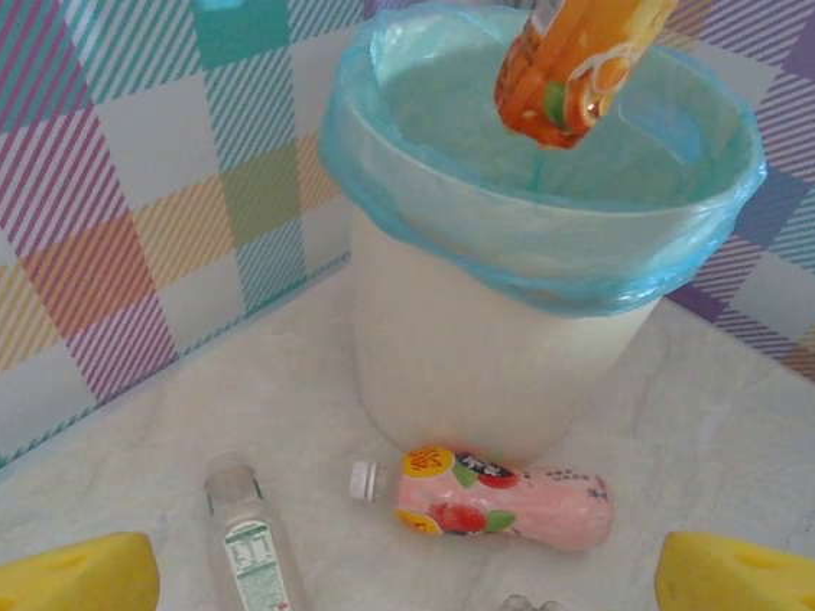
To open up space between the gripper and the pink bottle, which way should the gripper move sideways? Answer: Left
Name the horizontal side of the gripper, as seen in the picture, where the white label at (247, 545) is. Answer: Left
